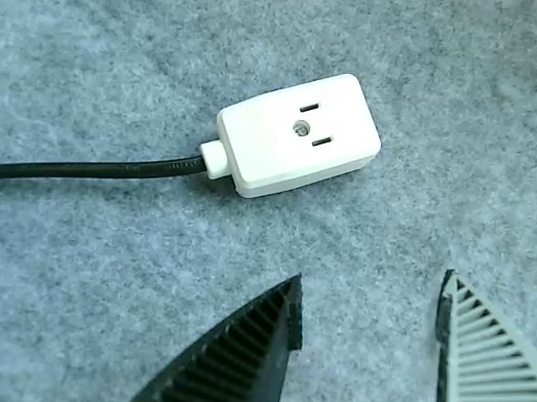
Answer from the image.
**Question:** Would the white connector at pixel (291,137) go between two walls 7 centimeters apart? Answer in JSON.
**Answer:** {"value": true}

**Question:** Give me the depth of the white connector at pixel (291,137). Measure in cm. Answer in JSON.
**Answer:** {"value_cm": 15.0}

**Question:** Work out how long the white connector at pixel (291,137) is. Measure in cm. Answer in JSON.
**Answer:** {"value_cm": 5.7}

